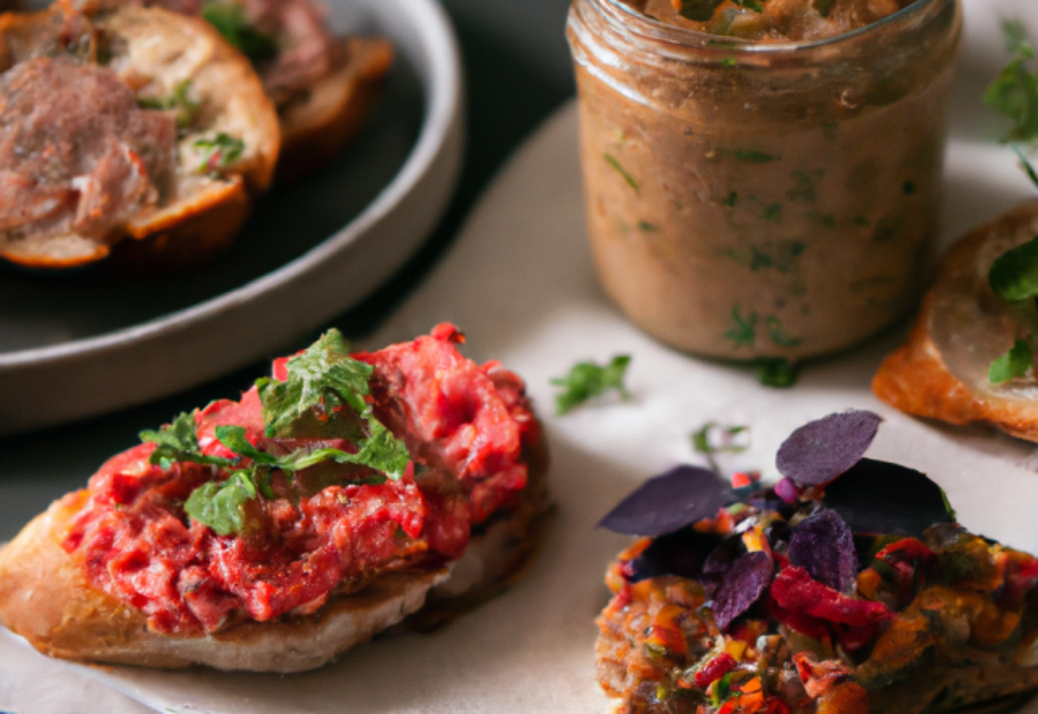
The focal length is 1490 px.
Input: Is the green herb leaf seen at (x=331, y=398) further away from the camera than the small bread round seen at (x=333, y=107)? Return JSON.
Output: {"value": false}
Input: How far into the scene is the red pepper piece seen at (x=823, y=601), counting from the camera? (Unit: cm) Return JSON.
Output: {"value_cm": 24.7}
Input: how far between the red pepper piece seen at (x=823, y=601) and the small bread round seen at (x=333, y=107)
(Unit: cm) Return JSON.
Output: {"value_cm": 18.5}
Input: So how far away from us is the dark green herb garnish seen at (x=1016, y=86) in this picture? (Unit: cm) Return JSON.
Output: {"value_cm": 31.2}
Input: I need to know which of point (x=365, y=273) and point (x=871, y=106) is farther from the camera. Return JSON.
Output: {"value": "point (x=365, y=273)"}
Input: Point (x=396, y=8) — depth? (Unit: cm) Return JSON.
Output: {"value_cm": 39.3}
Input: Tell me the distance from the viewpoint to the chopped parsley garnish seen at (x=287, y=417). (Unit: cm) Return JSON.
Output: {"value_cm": 26.1}
